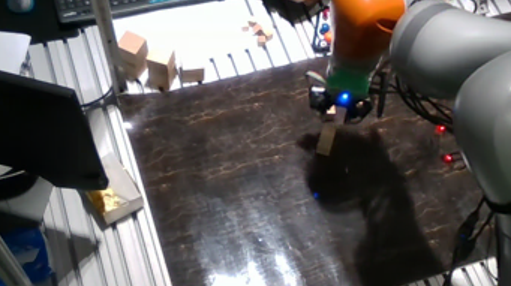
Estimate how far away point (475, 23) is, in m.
0.939
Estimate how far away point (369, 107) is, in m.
1.411
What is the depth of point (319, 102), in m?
1.448
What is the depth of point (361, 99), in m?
1.399
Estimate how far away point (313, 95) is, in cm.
140.4
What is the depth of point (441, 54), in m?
0.943
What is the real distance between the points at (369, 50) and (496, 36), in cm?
28.7
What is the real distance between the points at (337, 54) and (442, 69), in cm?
31.8
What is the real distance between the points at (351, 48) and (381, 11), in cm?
9.9
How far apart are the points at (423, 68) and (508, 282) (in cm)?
32.4
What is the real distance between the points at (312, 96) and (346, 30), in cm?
29.4
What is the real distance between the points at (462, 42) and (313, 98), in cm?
52.1
